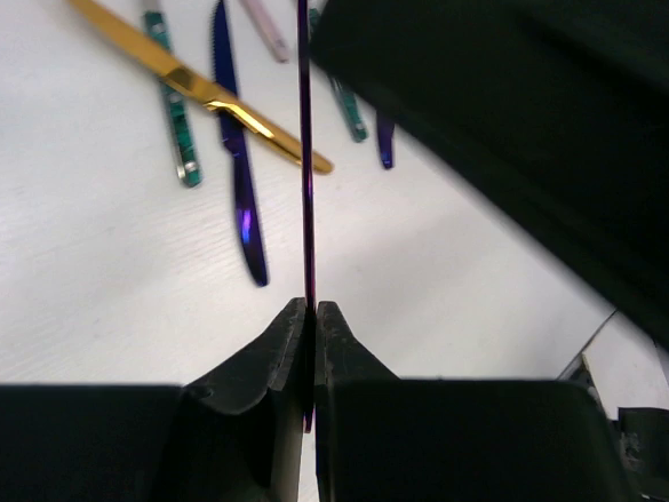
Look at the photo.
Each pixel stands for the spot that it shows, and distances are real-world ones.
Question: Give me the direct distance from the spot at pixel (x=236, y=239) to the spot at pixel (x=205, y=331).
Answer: distance from the spot at pixel (x=236, y=239) to the spot at pixel (x=205, y=331) is roughly 2.5in

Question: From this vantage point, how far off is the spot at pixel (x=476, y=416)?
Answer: The camera depth at the spot at pixel (x=476, y=416) is 1.3in.

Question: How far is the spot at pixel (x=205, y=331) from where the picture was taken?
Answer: Measured from the camera, the spot at pixel (x=205, y=331) is 11.1in away.

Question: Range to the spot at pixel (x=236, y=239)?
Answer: The spot at pixel (x=236, y=239) has a depth from the camera of 12.0in.

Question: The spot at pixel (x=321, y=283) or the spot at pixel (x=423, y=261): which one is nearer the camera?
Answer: Between the spot at pixel (x=321, y=283) and the spot at pixel (x=423, y=261), the one that comes first in depth is the spot at pixel (x=321, y=283).

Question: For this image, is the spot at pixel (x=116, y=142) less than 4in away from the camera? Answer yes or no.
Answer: No.

